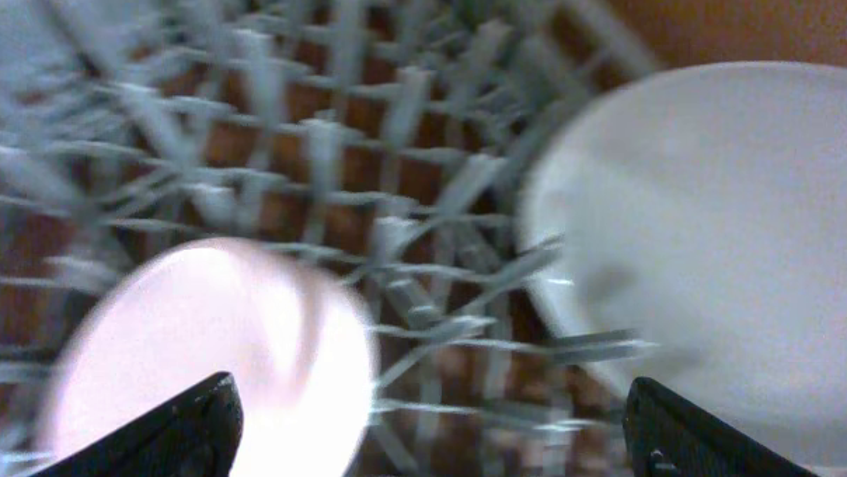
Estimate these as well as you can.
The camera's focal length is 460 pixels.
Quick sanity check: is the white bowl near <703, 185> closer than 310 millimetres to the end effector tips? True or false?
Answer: True.
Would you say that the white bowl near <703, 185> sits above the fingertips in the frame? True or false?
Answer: True.
